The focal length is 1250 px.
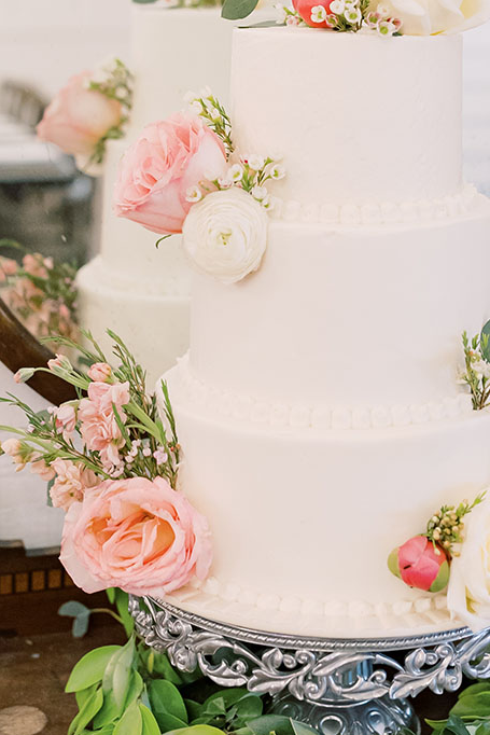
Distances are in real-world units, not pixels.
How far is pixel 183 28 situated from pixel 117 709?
0.66 meters

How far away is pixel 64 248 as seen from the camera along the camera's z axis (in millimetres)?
1276

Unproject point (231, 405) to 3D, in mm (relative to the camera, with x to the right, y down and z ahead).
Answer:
(-11, 30, 1009)

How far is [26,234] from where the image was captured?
1.26 m

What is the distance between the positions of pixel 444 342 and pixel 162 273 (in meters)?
0.39

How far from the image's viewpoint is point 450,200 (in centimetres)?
101

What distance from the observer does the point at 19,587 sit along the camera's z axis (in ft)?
4.50

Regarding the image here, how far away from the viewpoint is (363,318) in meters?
0.97

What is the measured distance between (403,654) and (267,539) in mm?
184

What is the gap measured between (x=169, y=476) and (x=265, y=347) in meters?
0.15

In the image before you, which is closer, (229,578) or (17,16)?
(229,578)

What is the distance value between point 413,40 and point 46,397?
1.91ft

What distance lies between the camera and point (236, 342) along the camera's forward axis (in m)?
1.00

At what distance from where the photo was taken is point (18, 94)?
4.02 feet

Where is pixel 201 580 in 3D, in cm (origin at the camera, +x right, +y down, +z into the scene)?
(-3, 17, 102)

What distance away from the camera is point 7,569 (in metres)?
1.36

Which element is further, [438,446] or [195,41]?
[195,41]

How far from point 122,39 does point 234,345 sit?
0.41 metres

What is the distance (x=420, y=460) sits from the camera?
0.99 meters

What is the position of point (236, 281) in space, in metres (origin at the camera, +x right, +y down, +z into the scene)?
(-0.01, -0.07, 0.98)

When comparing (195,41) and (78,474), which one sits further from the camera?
(195,41)
